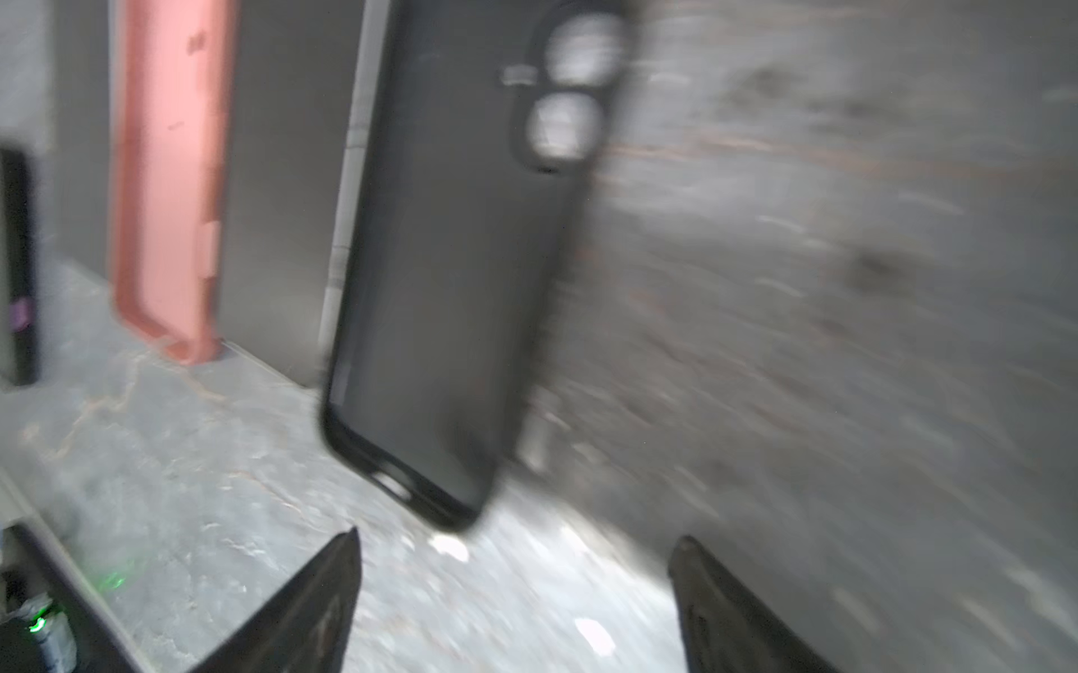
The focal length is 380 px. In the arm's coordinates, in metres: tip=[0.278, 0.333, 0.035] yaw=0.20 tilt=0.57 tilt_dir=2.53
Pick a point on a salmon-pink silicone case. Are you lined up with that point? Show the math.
Salmon-pink silicone case: at (174, 33)
Spot straight below the gripper: (542, 507)
Error right in the image ≈ -0.161 m
Error up in the image ≈ 0.167 m
Image right, in the arm's axes = (cos(yaw), sin(yaw)) = (cos(0.20), sin(0.20)) = (0.980, 0.199)
Image up, in the arm's axes = (-sin(yaw), cos(yaw)) = (-0.199, 0.980)
Move = error right × image right + error up × image up = -0.161 × (0.980, 0.199) + 0.167 × (-0.199, 0.980) = (-0.191, 0.132) m
Target = tip + move = (0.278, 0.333) + (-0.191, 0.132) = (0.087, 0.465) m
Distance to move = √((-0.191)² + 0.132²) = 0.232 m
Lined up (within 0.02 m)? 0.232 ≥ 0.02, so no
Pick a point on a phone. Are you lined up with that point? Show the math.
Phone: at (492, 110)
Spot straight below the gripper: (542, 507)
Error right in the image ≈ -0.013 m
Error up in the image ≈ 0.111 m
Image right, in the arm's axes = (cos(yaw), sin(yaw)) = (cos(0.20), sin(0.20)) = (0.980, 0.199)
Image up, in the arm's axes = (-sin(yaw), cos(yaw)) = (-0.199, 0.980)
Move = error right × image right + error up × image up = -0.013 × (0.980, 0.199) + 0.111 × (-0.199, 0.980) = (-0.035, 0.106) m
Target = tip + move = (0.278, 0.333) + (-0.035, 0.106) = (0.243, 0.439) m
Distance to move = √((-0.035)² + 0.106²) = 0.112 m
Lined up (within 0.02 m)? 0.112 ≥ 0.02, so no
